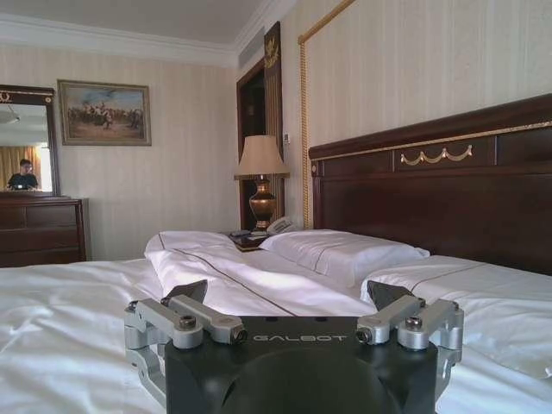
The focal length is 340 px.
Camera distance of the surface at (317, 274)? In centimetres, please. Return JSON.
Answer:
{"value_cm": 142.1}
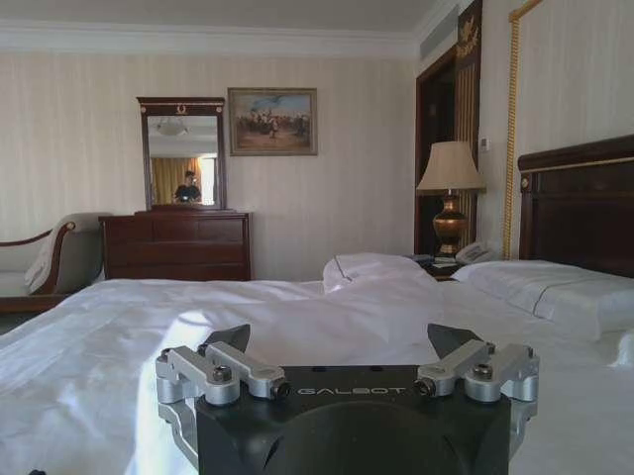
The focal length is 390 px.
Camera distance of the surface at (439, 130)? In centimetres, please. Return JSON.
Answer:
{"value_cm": 352.2}
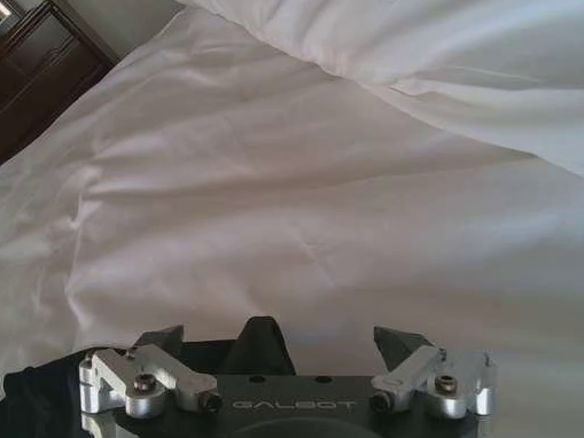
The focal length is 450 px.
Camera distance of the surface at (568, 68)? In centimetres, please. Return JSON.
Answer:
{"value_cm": 19.7}
